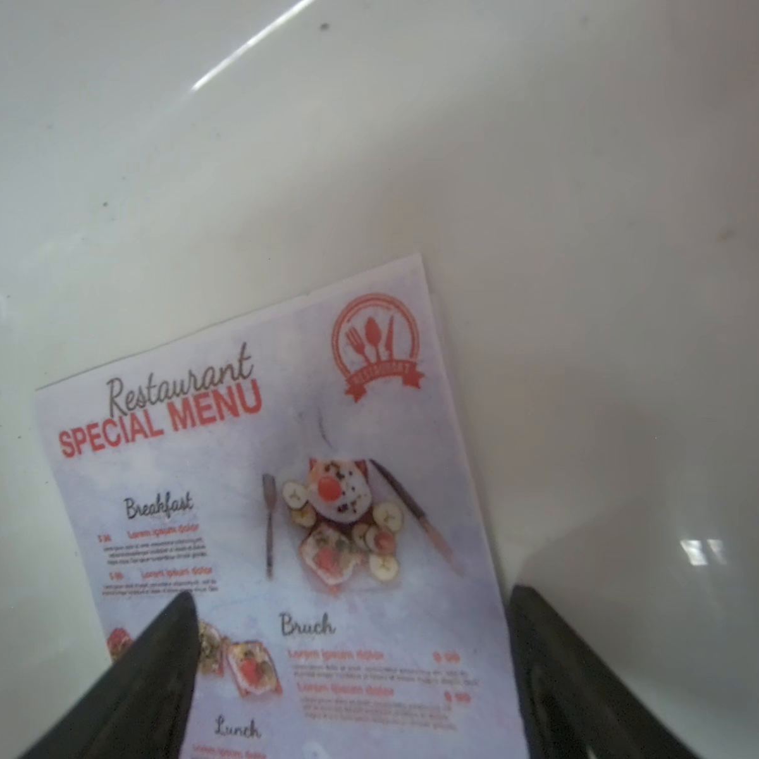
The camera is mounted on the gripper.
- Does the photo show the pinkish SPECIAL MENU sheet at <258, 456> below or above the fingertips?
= above
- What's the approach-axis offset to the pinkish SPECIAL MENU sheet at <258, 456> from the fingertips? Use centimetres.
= 2.9
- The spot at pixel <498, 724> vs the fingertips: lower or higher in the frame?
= lower
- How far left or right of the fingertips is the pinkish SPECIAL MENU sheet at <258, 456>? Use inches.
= left by 1.1
